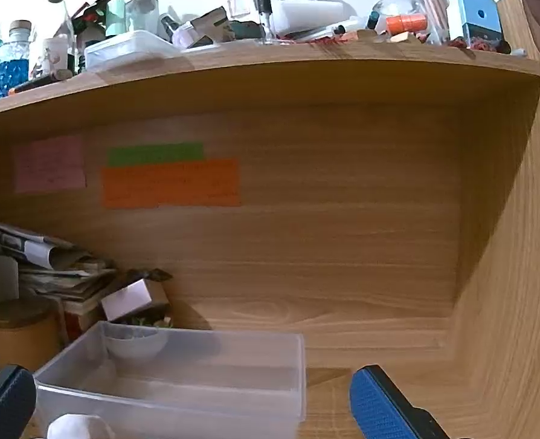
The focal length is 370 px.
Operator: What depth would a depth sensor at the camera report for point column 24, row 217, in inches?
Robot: 20.6
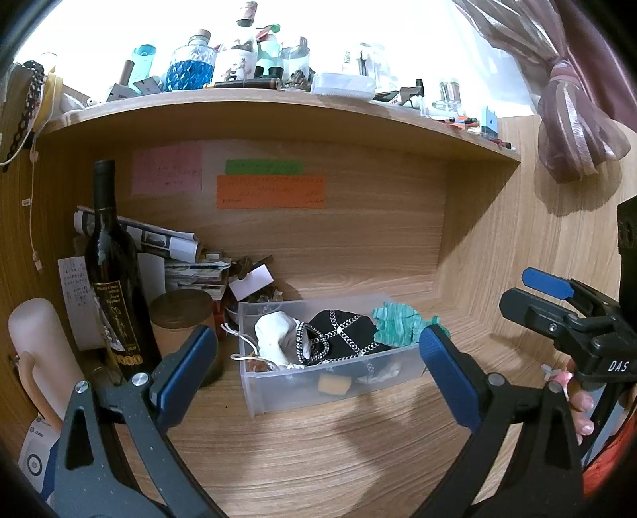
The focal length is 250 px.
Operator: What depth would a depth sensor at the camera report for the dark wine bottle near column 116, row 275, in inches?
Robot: 7.6
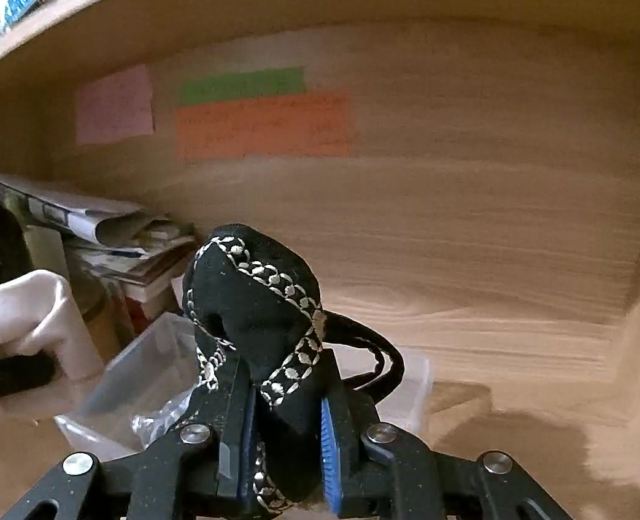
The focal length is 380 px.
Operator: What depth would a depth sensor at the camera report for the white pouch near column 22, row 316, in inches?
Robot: 5.5
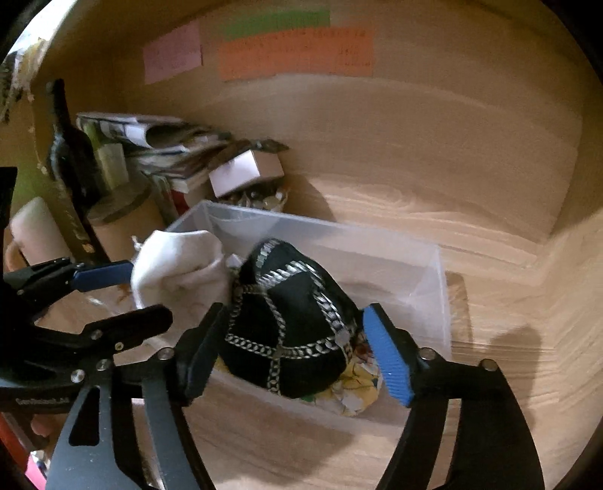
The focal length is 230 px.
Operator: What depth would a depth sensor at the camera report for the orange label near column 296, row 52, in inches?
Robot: 8.0
